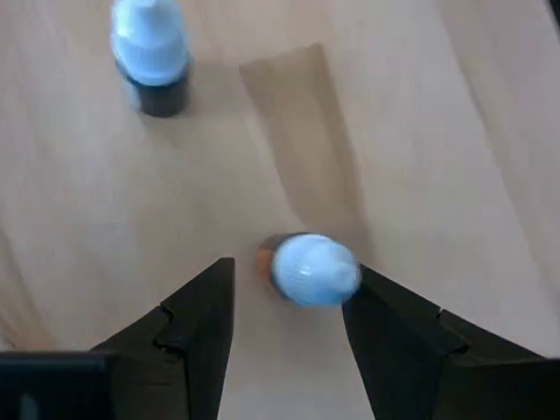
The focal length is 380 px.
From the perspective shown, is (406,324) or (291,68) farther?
(291,68)

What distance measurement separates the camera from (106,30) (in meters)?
0.117

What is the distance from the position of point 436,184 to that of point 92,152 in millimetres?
119

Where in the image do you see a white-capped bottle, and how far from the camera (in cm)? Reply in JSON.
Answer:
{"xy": [314, 268], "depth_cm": 8.3}

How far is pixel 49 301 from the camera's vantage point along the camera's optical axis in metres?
0.106

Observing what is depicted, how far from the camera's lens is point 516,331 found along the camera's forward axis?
0.145 metres

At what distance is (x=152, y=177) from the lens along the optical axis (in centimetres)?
11.6

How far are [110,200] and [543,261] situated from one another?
16.0 centimetres

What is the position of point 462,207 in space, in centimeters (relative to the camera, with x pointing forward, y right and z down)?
(14.4, 6.8, -0.1)

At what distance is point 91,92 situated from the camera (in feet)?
0.373

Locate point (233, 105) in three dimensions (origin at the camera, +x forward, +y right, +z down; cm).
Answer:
(12.5, -1.5, -3.5)

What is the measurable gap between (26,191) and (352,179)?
0.340 feet

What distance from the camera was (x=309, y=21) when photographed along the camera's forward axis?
0.441ft

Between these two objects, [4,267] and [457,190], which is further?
[457,190]

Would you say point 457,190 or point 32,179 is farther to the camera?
point 457,190

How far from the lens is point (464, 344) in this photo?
6.3 cm

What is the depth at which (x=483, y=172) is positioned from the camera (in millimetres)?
147

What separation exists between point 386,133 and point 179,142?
73 mm
